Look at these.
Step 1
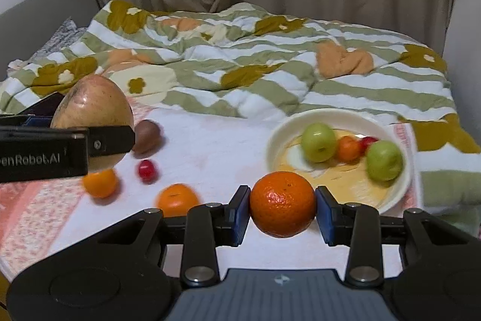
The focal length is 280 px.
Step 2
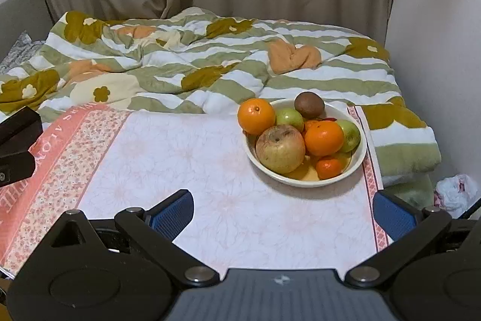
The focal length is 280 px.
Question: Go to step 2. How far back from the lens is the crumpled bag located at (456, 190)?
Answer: 28 inches

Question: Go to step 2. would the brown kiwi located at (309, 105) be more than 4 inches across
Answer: no

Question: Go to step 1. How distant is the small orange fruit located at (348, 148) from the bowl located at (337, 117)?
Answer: 3 inches

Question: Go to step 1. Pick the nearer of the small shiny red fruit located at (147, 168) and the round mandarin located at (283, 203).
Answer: the round mandarin

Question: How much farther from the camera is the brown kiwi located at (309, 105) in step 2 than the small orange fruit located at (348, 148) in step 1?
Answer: 4 inches

